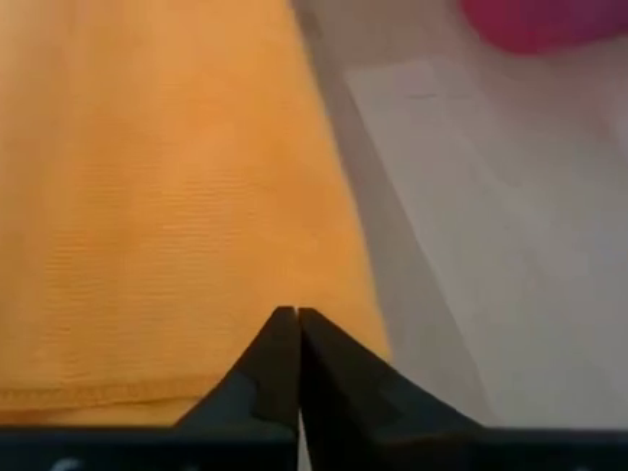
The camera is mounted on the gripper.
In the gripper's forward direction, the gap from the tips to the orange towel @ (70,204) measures 5.9 centimeters.
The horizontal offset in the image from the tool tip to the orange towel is 7.1 centimeters to the left.
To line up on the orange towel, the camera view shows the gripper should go up.
